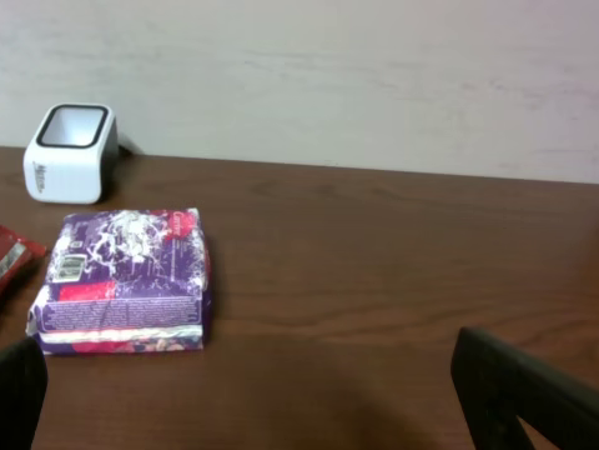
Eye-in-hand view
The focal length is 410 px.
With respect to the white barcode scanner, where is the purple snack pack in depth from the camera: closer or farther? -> closer
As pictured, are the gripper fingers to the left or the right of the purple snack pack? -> right
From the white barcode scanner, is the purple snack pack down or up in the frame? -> down
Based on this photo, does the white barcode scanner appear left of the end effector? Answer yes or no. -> yes
